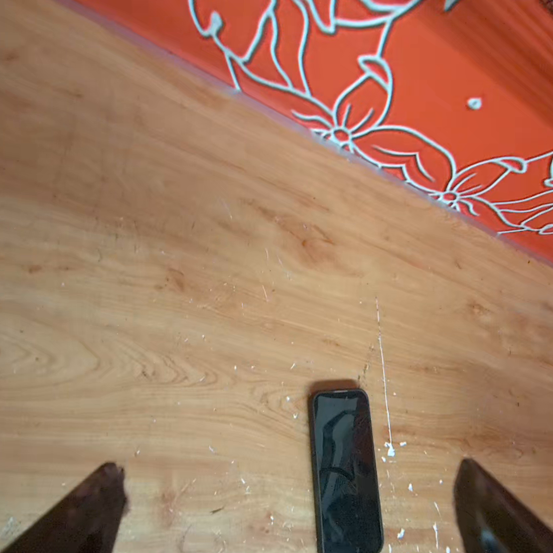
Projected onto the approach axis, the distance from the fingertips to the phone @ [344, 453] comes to 6.8 in.
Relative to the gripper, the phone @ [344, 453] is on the right.
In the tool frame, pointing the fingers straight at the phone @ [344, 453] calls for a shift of 2.5 in to the right and 8.2 in down.
